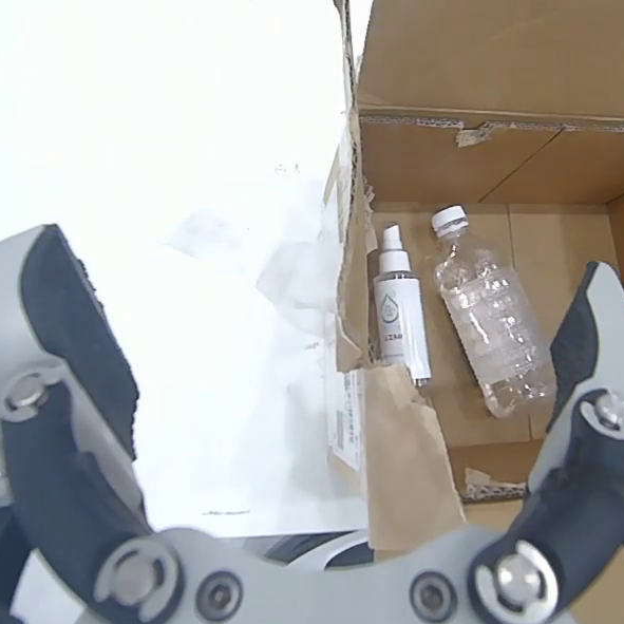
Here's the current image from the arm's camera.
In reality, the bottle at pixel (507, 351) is 6.4 centimeters wide.
